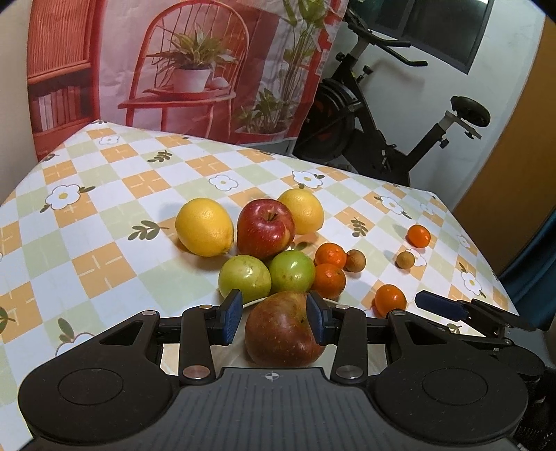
Estimate the real-world distance between pixel (155, 207) and the dull red-brown apple seen at (283, 329). Report lengths in centimeters. Reply in plain English.
Answer: The 3D distance between pixel (155, 207) and the dull red-brown apple seen at (283, 329) comes to 22.7 centimetres.
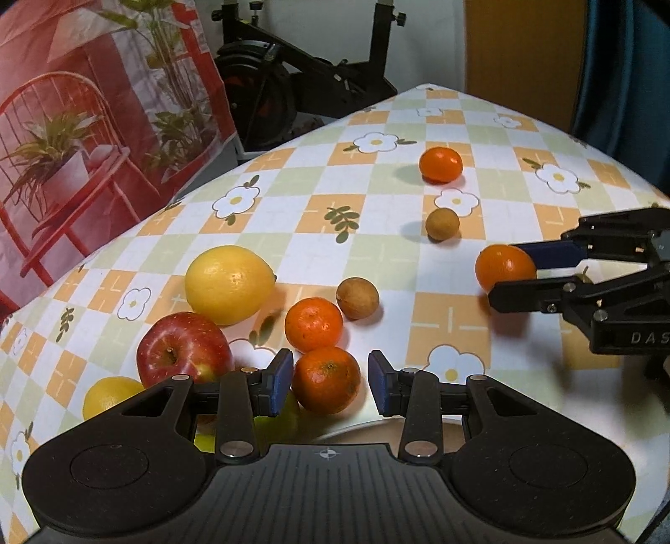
Estimate the real-world distance between the large lemon seen at (229, 283) and the red apple seen at (184, 351). Report lengths in centimeters. Reply in plain English.
Answer: The 3D distance between the large lemon seen at (229, 283) and the red apple seen at (184, 351) comes to 5.7 centimetres.
